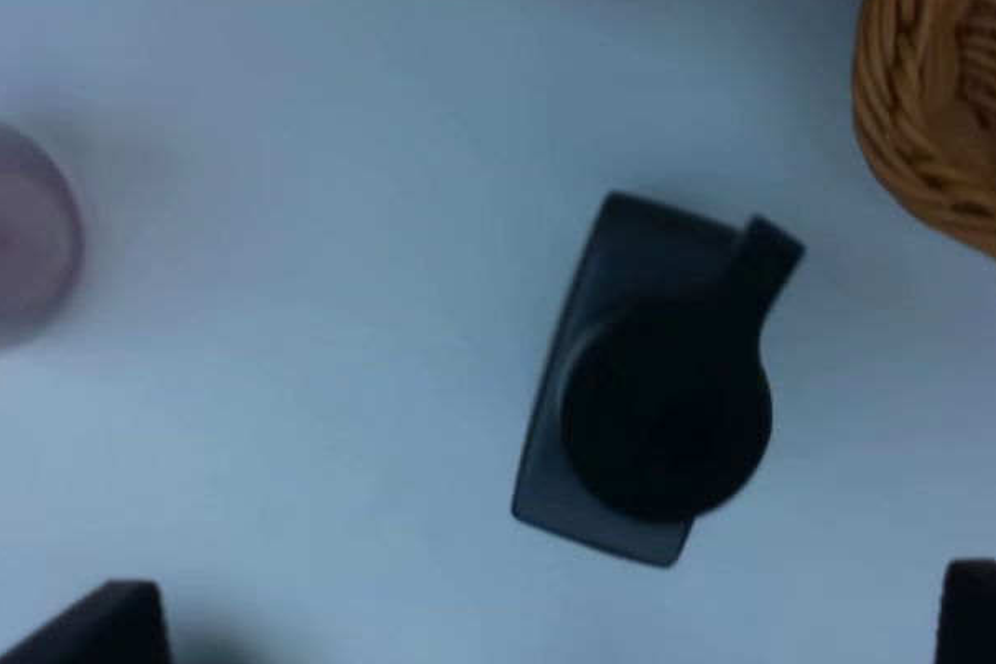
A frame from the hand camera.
To bring the fingertips to the orange-tan basket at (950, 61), the gripper must move 3.8 inches right, 2.0 inches up and 5.7 inches forward.
